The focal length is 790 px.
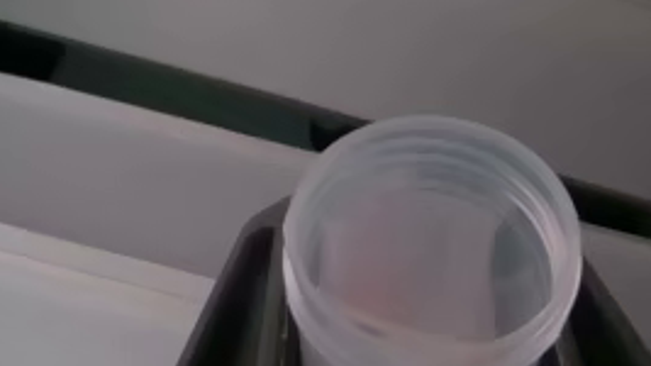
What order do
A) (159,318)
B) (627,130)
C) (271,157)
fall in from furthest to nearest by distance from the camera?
(627,130), (271,157), (159,318)

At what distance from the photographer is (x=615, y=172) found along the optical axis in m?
1.489

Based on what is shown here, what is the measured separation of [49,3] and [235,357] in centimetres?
160.0

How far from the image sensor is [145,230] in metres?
1.105

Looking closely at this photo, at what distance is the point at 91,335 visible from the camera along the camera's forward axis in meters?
0.836

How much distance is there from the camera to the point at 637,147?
4.949 ft

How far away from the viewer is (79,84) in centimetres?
157.8

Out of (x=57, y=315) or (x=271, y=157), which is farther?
(x=271, y=157)

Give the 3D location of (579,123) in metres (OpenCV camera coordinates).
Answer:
(0.482, -0.111, 1.515)

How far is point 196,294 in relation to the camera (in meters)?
0.817

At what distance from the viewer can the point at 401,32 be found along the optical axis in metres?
1.537

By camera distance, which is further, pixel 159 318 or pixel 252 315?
pixel 159 318

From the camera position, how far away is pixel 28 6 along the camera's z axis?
1561 mm

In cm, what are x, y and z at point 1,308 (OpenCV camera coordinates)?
(-35.0, 13.6, 83.8)

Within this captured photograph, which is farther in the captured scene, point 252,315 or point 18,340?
point 18,340

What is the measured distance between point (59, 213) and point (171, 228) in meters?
0.167

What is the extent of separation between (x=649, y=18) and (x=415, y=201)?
64.90 inches

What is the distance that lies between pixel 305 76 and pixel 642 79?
0.653 metres

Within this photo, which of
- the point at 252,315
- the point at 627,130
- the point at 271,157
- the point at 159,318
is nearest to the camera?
the point at 252,315

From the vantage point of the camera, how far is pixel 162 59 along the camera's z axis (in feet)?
5.038

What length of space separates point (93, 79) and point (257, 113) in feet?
1.088

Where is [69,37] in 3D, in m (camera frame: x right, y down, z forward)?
(-0.490, -0.275, 1.541)

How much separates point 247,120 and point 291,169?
0.539 meters
